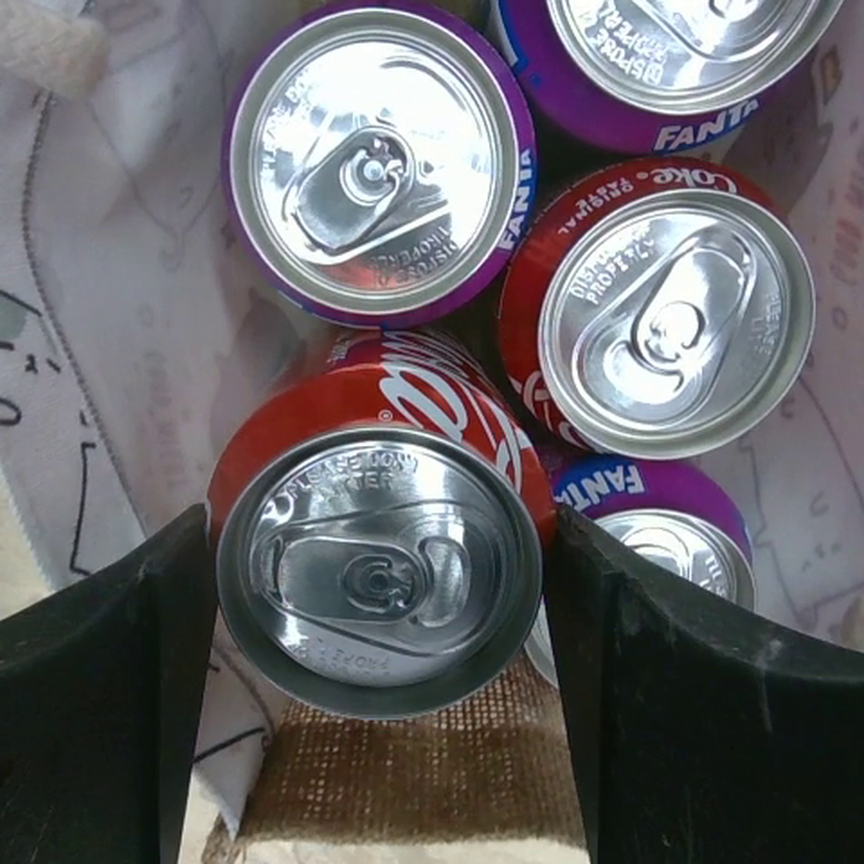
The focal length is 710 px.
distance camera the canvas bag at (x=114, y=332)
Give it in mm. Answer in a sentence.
The canvas bag at (x=114, y=332) is at a depth of 144 mm.

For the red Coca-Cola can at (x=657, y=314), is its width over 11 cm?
no

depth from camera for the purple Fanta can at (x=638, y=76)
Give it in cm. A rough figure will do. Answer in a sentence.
The purple Fanta can at (x=638, y=76) sits 13 cm from the camera.

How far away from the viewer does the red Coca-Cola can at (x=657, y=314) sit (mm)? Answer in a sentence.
In this image, the depth of the red Coca-Cola can at (x=657, y=314) is roughly 137 mm.

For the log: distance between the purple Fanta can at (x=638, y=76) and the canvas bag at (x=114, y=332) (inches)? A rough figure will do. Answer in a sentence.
The vector from the purple Fanta can at (x=638, y=76) to the canvas bag at (x=114, y=332) has a length of 4 in.

